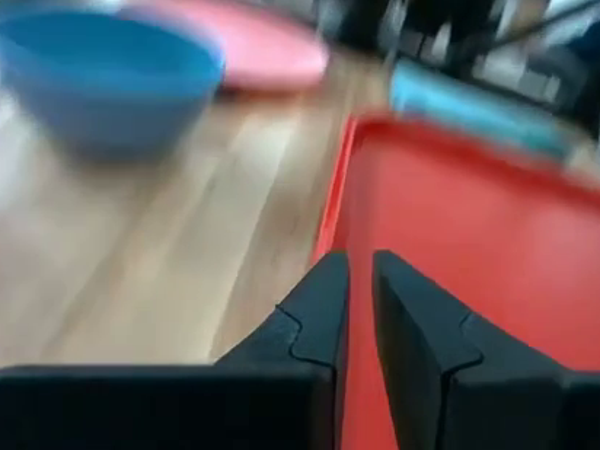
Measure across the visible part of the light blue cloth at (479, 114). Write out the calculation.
Physical size: about 24.9 cm
Opposite edges: (392, 82), (571, 148)
Apparent size = sqrt((571 - 392)^2 + (148 - 82)^2) = 191 px
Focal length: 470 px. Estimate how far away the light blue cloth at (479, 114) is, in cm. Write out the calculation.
Distance from the camera = focal length * physical size / apparent size = 470 * 24.9 / 191 = 61.3 cm
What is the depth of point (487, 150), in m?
0.50
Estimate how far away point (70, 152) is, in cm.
32.5
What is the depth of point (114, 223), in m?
0.28
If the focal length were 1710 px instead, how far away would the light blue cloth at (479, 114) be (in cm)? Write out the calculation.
Distance from the camera = focal length * physical size / apparent size = 1710 * 24.9 / 191 = 222.9 cm
